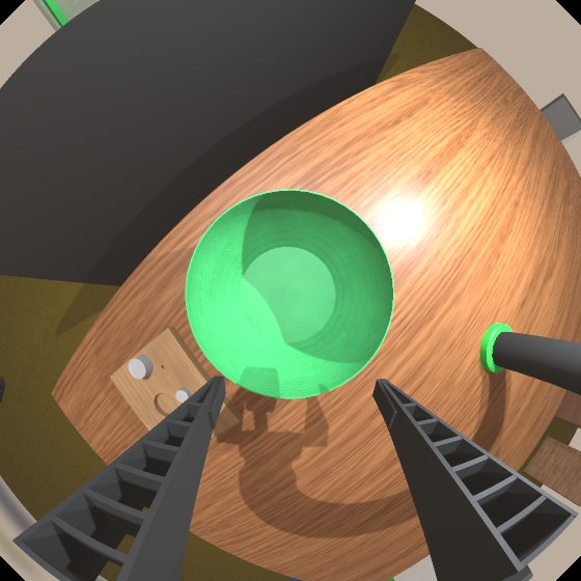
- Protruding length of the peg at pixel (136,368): 2 cm
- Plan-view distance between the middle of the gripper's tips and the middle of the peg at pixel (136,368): 20 cm
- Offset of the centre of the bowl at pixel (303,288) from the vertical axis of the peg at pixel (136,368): 22 cm
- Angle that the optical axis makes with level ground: 86°
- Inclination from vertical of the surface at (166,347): 90°
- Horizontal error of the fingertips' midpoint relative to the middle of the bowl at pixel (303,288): 5 cm
